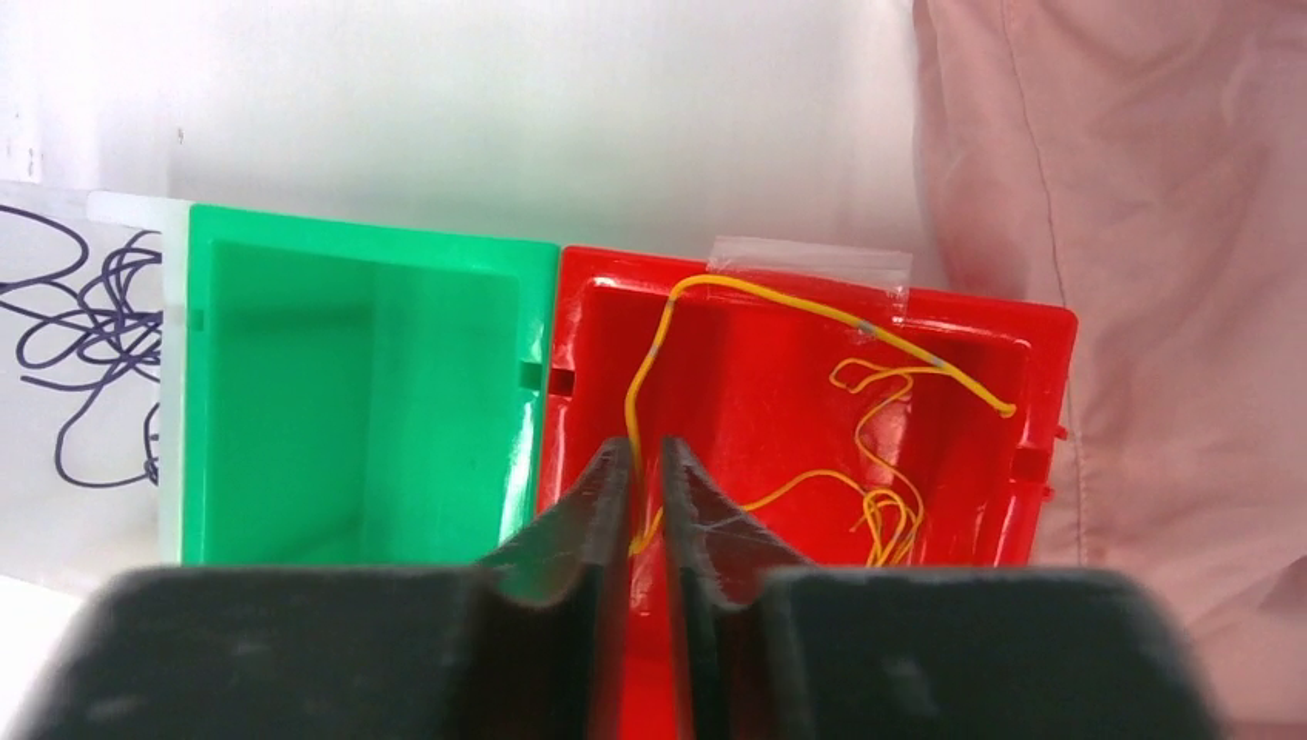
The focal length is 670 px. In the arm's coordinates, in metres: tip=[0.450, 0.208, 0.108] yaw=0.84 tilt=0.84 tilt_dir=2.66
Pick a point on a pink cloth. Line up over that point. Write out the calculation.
Pink cloth: at (1113, 108)
Going straight down, the gripper lands at: (713, 400)
Offset right in the picture: about 0.106 m
Offset up in the picture: about 0.081 m
Picture right, in the arm's axes = (cos(yaw), sin(yaw)) = (cos(0.84), sin(0.84)) = (0.667, 0.745)
Picture up, in the arm's axes = (-sin(yaw), cos(yaw)) = (-0.745, 0.667)
Move = offset right * picture right + offset up * picture up = 0.106 * (0.667, 0.745) + 0.081 * (-0.745, 0.667) = (0.010, 0.133) m
Target = tip + move = (0.450, 0.208) + (0.010, 0.133) = (0.460, 0.341) m
Distance to move = sqrt(0.010^2 + 0.133^2) = 0.133 m
Lined up already (within 0.02 m)? 0.133 >= 0.02, so no
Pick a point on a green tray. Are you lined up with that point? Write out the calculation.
Green tray: at (369, 330)
Going straight down, the gripper lands at: (713, 400)
Offset right in the picture: about -0.145 m
Offset up in the picture: about 0.023 m
Picture right, in the arm's axes = (cos(yaw), sin(yaw)) = (cos(0.84), sin(0.84)) = (0.667, 0.745)
Picture up, in the arm's axes = (-sin(yaw), cos(yaw)) = (-0.745, 0.667)
Move = offset right * picture right + offset up * picture up = -0.145 * (0.667, 0.745) + 0.023 * (-0.745, 0.667) = (-0.114, -0.093) m
Target = tip + move = (0.450, 0.208) + (-0.114, -0.093) = (0.336, 0.115) m
Distance to move = sqrt((-0.114)^2 + (-0.093)^2) = 0.147 m
Lined up (within 0.02 m)? 0.147 >= 0.02, so no
